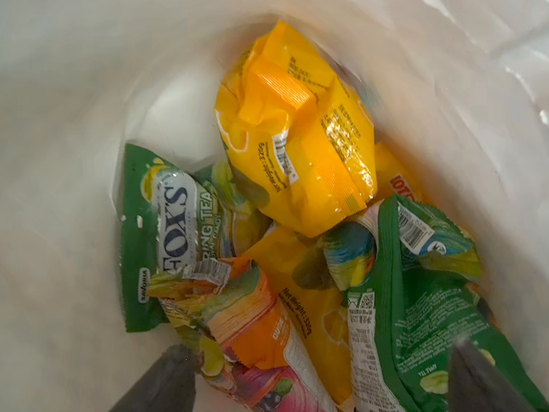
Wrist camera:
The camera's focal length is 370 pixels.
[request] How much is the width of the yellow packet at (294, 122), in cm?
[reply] About 12.4 cm across.
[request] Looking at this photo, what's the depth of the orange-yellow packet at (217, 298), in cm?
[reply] Approximately 24.1 cm.
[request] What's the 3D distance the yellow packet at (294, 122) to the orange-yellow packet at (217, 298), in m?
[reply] ~0.120 m
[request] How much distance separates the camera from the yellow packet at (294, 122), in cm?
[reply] Around 25.0 cm.
